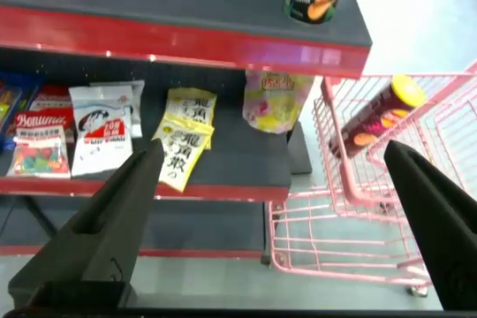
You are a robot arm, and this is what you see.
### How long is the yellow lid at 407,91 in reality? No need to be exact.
3 inches.

